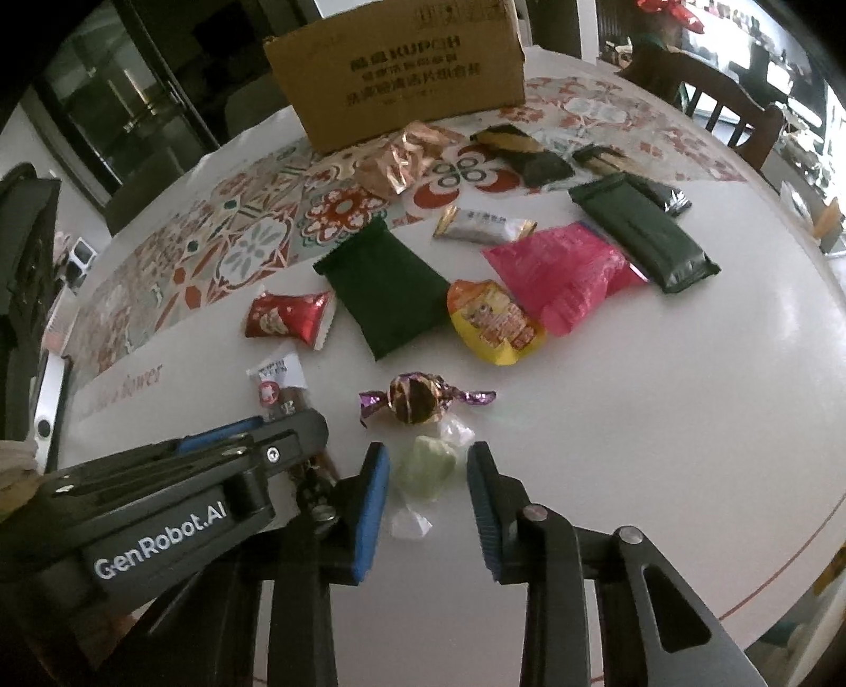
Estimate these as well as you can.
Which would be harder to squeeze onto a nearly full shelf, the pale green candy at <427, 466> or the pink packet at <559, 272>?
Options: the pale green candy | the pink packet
the pink packet

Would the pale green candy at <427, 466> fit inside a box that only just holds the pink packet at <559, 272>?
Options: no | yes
yes

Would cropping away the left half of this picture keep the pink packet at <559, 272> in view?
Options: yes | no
yes

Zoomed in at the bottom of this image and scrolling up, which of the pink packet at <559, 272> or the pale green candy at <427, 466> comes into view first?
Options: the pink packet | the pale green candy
the pale green candy

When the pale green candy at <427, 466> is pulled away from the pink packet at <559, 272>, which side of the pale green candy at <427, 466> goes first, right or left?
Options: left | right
left

